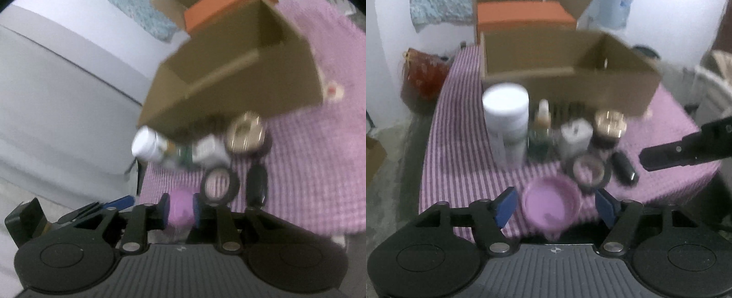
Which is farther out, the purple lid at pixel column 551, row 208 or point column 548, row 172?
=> point column 548, row 172
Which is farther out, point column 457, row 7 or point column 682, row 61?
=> point column 682, row 61
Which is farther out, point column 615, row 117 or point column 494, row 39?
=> point column 494, row 39
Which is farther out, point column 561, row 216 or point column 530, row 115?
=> point column 530, row 115
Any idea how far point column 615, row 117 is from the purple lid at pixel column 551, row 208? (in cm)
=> 17.3 cm
